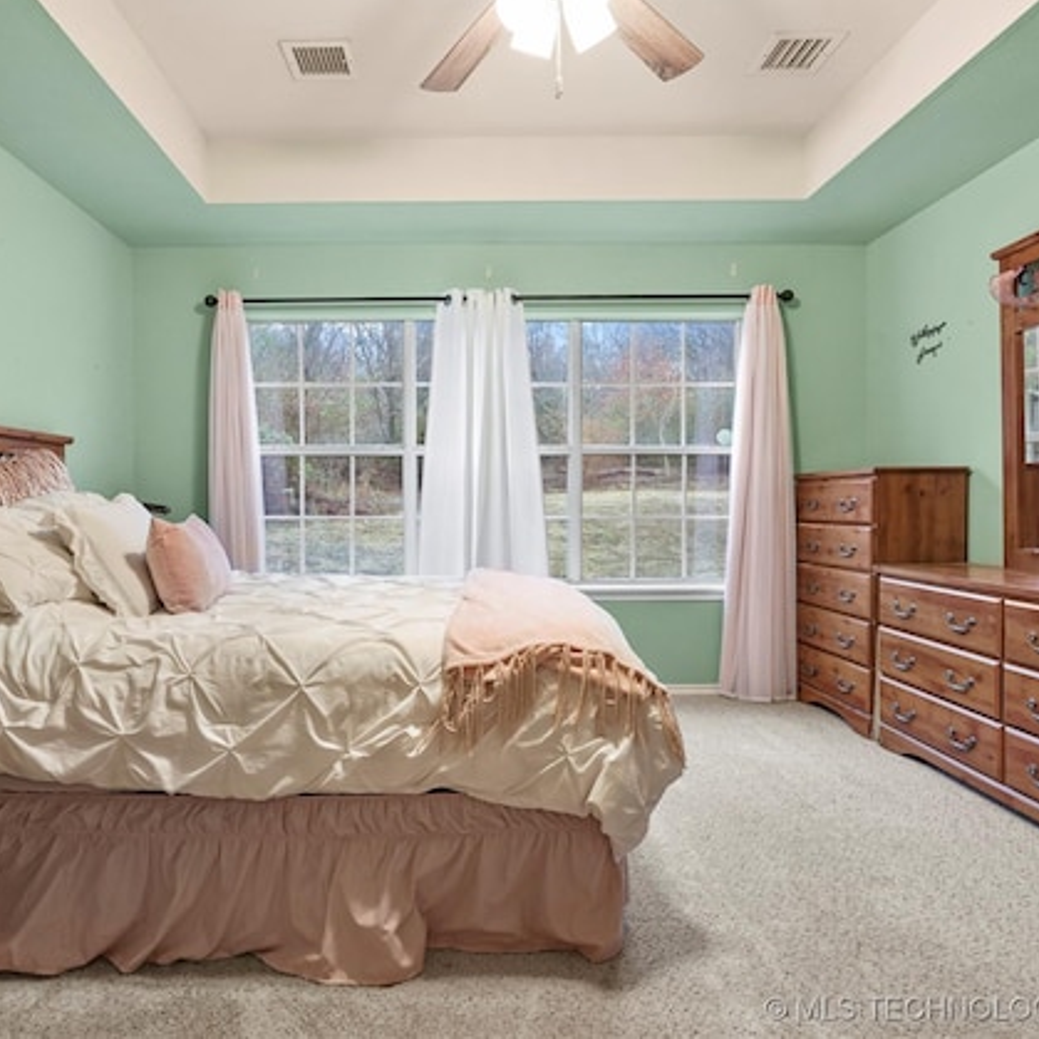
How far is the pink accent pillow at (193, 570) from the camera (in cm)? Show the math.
Edge pixels: (190, 515), (190, 612)
True span ~ 29.3 cm
Span in pixels = 612 - 515 = 97 px
Focal length ~ 670 px
Distance = focal length * true span / span in pixels = 670 * 29.3 / 97 = 202.4 cm
